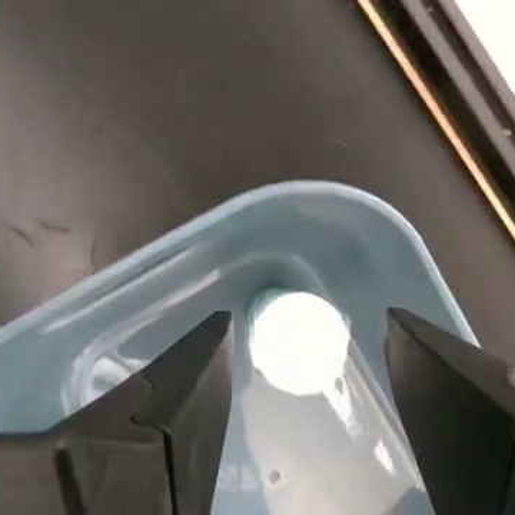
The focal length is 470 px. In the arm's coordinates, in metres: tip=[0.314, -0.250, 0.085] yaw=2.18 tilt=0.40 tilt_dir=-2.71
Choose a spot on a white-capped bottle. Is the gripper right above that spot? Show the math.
White-capped bottle: at (296, 339)
Spot straight below the gripper: (305, 324)
Error right in the picture ≈ -0.002 m
Error up in the picture ≈ -0.005 m
Picture right, in the arm's axes = (cos(yaw), sin(yaw)) = (cos(2.18), sin(2.18)) = (-0.572, 0.820)
Picture up, in the arm's axes = (-sin(yaw), cos(yaw)) = (-0.820, -0.572)
Move = error right × picture right + error up × picture up = -0.002 × (-0.572, 0.820) + (-0.005) × (-0.820, -0.572) = (0.005, 0.001) m
Goal = tip + move = (0.314, -0.250) + (0.005, 0.001) = (0.319, -0.249) m
Length of the move = √(0.005² + 0.001²) = 0.005 m
Lined up (within 0.02 m)? 0.005 < 0.02, so yes
